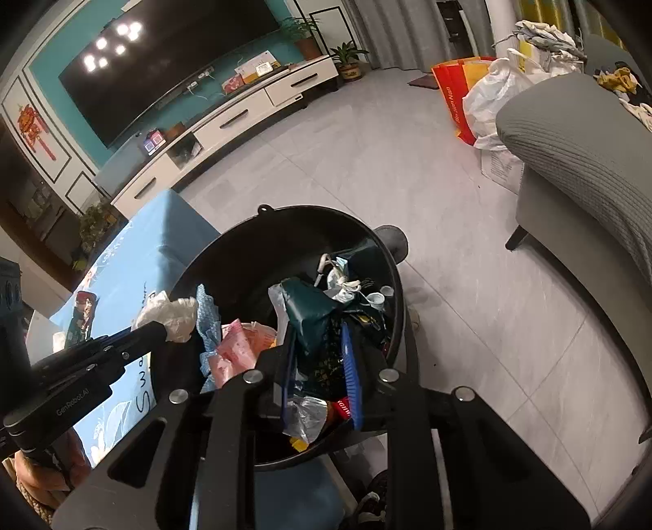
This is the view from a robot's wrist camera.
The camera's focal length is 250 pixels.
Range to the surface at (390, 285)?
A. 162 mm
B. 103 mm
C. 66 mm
A

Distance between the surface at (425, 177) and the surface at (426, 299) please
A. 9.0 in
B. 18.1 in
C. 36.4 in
B

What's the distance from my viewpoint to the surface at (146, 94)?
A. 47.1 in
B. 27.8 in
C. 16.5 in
A

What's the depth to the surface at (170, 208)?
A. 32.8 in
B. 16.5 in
B

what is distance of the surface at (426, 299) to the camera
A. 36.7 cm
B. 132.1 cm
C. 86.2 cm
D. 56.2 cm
D

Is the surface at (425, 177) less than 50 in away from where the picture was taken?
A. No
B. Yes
B

